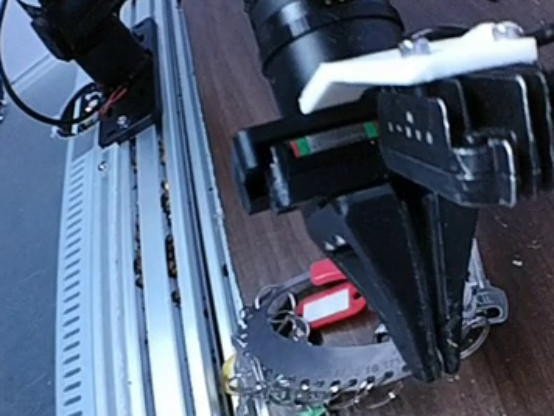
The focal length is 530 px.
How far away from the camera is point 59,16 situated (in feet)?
1.382

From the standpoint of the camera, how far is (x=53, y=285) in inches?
16.19

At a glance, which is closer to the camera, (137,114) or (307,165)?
(307,165)

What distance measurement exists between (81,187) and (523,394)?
1.318 feet

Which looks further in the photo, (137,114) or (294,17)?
(137,114)

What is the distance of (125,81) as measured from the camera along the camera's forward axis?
1.680 ft

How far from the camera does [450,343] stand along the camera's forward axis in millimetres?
178

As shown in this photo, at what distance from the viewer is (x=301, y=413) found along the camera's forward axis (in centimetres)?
26.0

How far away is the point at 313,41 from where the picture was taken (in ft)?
0.594

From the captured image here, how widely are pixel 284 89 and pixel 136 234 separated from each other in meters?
0.250

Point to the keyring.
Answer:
(318, 366)

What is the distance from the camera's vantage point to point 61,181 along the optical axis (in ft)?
1.615

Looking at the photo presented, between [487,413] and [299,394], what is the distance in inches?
3.74

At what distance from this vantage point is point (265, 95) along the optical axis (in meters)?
0.421

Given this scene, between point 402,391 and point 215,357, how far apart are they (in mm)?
117

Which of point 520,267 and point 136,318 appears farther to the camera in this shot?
point 136,318

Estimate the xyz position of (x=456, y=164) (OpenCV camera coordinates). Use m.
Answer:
(0.034, -0.008, 0.096)

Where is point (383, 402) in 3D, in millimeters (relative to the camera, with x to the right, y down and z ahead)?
(53, 97, 248)
